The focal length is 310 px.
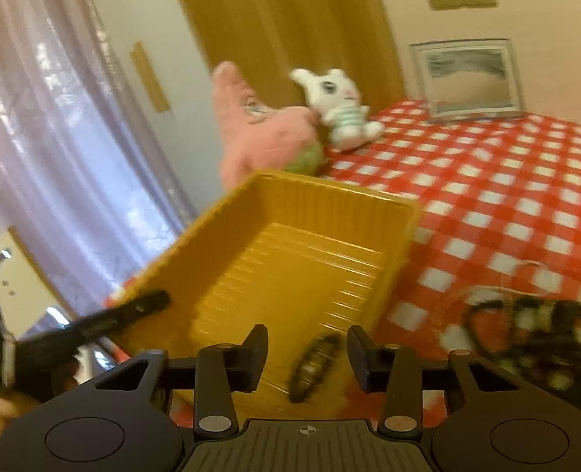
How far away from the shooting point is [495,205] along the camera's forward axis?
34.2 centimetres

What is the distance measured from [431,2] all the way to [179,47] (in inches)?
22.55

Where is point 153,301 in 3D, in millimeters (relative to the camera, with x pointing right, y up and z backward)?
(-121, -56, -257)

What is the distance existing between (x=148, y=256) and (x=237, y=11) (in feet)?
3.85

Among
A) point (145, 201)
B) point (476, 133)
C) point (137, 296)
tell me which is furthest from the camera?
point (145, 201)

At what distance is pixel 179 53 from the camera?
0.53m

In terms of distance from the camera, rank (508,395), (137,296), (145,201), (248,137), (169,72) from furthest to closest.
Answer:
(145,201), (169,72), (248,137), (137,296), (508,395)

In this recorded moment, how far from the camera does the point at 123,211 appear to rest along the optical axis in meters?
1.24

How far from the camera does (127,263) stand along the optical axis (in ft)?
4.31

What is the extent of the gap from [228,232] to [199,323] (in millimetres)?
105

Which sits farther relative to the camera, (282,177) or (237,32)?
(237,32)

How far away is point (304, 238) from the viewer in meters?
0.38

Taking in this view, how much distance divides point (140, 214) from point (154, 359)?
136.5 cm

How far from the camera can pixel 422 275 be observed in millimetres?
305

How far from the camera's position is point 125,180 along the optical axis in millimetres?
1201

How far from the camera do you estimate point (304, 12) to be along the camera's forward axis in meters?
0.54

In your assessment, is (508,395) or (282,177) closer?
(508,395)

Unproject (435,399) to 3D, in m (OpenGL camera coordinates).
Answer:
(0.108, -0.121, -0.195)

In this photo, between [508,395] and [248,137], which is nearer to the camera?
[508,395]

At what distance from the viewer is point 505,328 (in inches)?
8.61

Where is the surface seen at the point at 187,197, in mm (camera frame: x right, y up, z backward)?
(-449, 169, -1322)

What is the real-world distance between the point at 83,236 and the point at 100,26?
2.901 feet

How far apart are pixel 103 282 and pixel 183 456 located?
1.47 metres
